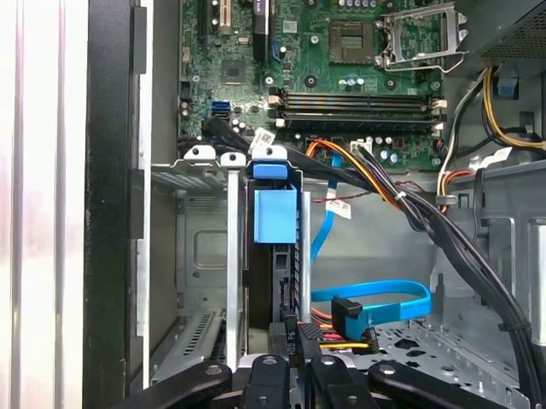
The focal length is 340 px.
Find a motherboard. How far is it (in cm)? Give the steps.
Position in the image: (291, 68)
Endpoints: (180, 85), (441, 85)
Size in the image = 441 - 180 = 261 px
True size: about 24.1 cm
Depth = focal length * true size / size in the image = 340 * 24.1 / 261 = 31.4 cm
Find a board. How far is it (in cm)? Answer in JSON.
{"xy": [220, 72], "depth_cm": 30.7}
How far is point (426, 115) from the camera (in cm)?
30.7
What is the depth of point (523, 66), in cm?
30.5
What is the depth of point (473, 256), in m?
0.225
